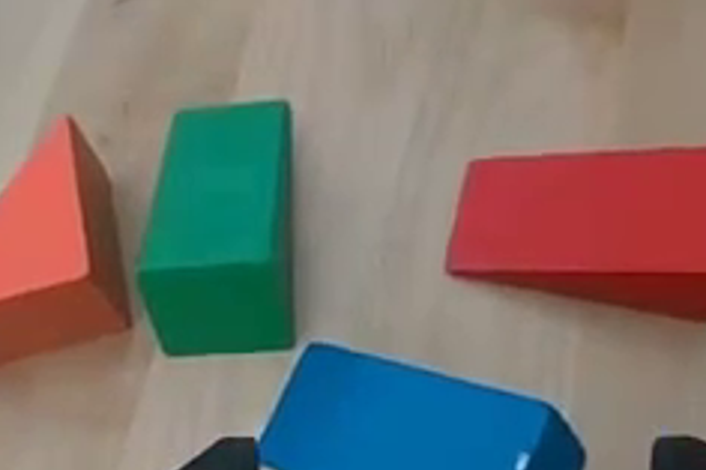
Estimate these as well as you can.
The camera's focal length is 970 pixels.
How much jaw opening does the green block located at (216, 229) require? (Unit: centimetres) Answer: 3.1 centimetres
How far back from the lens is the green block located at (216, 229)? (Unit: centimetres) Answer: 20.7 centimetres
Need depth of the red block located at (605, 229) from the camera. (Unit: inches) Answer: 8.0 inches
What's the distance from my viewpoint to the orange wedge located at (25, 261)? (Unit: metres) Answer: 0.200 metres
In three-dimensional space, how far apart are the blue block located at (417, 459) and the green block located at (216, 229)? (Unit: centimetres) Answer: 6.5 centimetres
